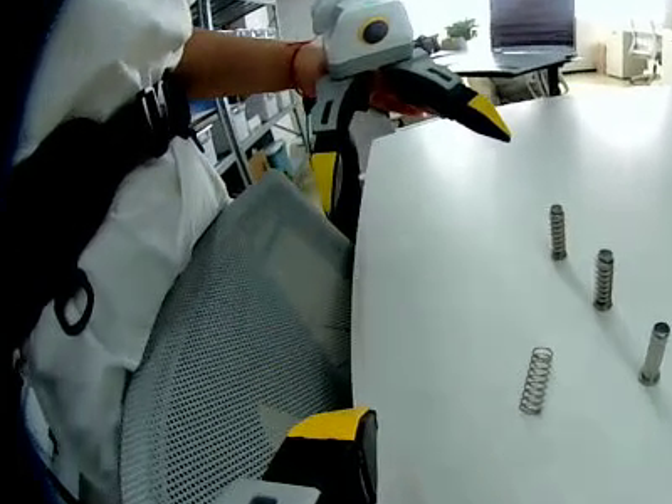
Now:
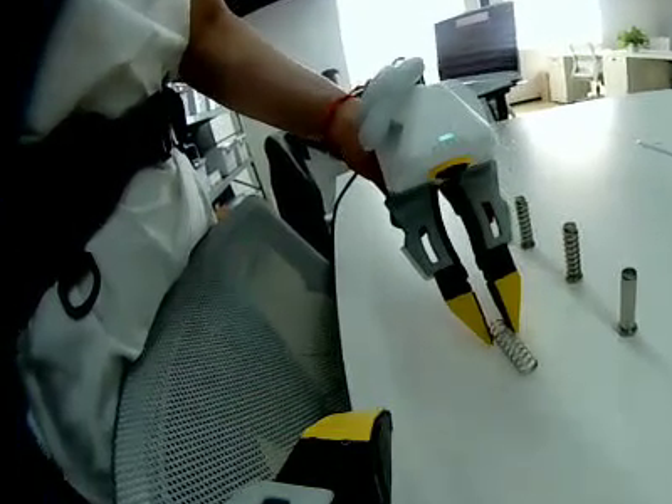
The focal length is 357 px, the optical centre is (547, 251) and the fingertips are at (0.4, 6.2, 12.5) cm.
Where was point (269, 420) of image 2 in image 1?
[278, 410]
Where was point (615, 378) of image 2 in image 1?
[631, 427]
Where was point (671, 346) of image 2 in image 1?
out of view
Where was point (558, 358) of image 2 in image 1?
[574, 395]
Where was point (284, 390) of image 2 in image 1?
[295, 377]
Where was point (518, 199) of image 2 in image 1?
[553, 207]
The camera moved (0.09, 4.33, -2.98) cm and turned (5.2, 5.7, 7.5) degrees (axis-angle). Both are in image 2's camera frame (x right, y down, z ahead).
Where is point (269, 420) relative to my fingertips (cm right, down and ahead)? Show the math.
Match in image 1: (278, 410)
Lens distortion: too large to triangulate
Estimated depth ≈ 17.8 cm
Right of the camera ≈ -20.3 cm
Down from the camera ≈ 12.4 cm
From the fingertips = (right, down, depth) − fingertips = (-20.3, 12.4, 17.8) − (0.4, 6.2, 12.5) = (-20.7, 6.2, 5.3) cm
Between the fingers? no
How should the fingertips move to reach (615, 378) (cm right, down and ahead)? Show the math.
Match in image 1: (631, 427)
Lens distortion: too large to triangulate
Estimated depth ≈ 24.1 cm
Right of the camera ≈ 4.9 cm
Down from the camera ≈ 9.2 cm
From the fingertips = (right, down, depth) − fingertips = (4.9, 9.2, 24.1) − (0.4, 6.2, 12.5) = (4.5, 3.0, 11.6) cm
Between the fingers? no
